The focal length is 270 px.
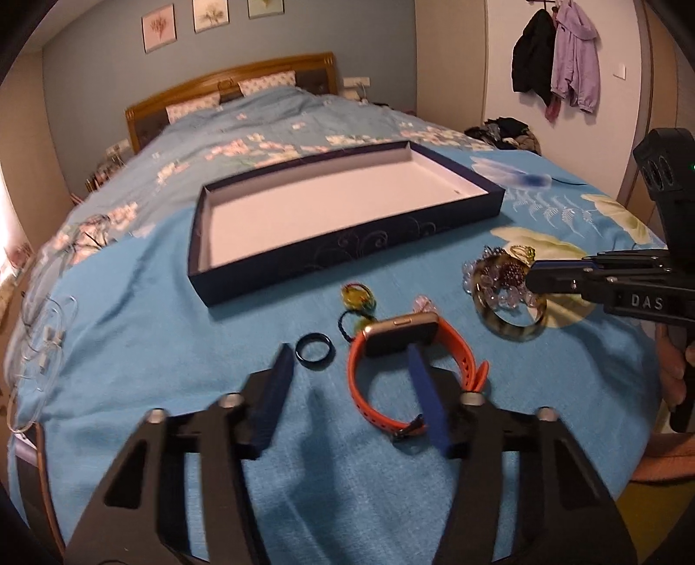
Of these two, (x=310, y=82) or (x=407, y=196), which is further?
(x=310, y=82)

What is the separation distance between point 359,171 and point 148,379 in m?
0.33

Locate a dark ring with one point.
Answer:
(315, 351)

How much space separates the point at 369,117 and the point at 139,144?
1.88 metres

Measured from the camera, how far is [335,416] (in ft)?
0.40

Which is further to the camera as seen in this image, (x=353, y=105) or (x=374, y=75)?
(x=374, y=75)

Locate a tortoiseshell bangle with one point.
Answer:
(508,326)

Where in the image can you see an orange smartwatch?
(403,348)

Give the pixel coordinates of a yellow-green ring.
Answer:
(359,297)

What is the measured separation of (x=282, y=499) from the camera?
8.9 centimetres

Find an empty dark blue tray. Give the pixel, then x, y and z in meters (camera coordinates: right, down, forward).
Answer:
[347,251], at (-0.002, -0.022, 0.202)

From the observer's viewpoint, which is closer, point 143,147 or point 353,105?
point 353,105

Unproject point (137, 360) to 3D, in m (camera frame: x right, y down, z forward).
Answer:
(-0.154, 0.058, 0.141)

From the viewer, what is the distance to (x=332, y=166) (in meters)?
0.33

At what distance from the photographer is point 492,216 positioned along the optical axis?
0.25m

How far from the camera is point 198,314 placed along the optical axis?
175 mm

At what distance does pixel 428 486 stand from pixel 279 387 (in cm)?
8.3

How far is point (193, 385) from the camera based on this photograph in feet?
0.43

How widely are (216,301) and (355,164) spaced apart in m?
0.26

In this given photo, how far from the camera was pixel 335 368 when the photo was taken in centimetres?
14.3

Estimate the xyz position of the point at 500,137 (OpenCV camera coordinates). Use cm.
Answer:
(93.6, -89.3, 130.3)

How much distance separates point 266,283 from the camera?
0.19 m
